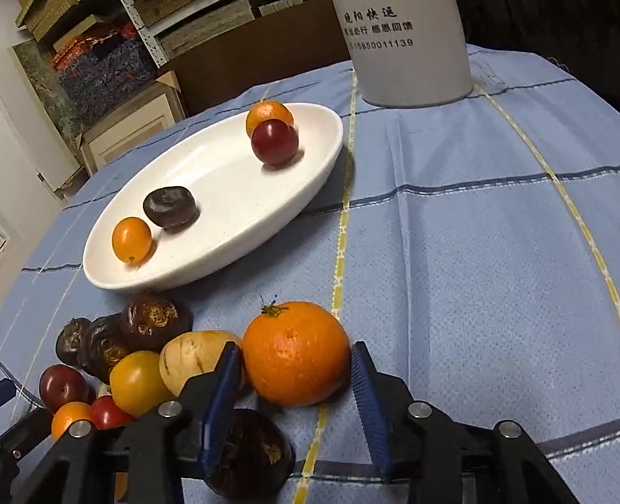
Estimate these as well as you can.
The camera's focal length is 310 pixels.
depth at the large orange located at (296, 353) (mm): 107
the point at (490, 320) distance to camera (mm): 124
depth of the point at (148, 305) (mm): 159
depth to the point at (479, 169) (mm): 196
the point at (276, 110) camera distance (mm): 271
the point at (270, 340) z-depth (mm): 110
the point at (537, 228) camera depth (mm): 146
